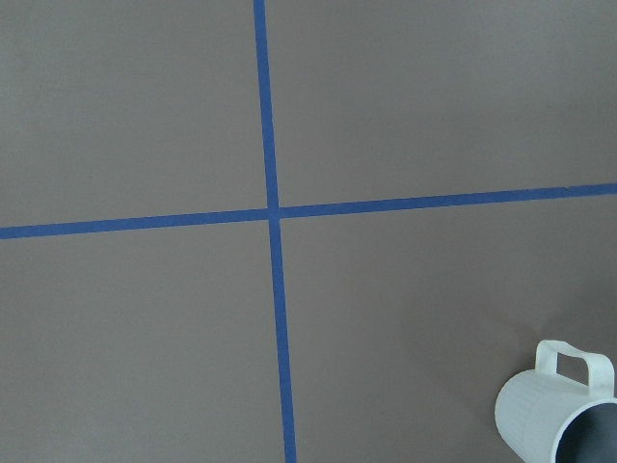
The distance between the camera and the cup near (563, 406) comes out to 31.5 cm.
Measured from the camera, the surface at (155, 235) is 39.2 cm away.
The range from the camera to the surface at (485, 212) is 40.2 cm.
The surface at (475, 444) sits 39.5 cm from the camera.
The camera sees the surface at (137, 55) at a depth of 39.6 cm.
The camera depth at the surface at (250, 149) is 39.7 cm.
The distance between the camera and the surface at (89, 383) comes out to 38.5 cm.
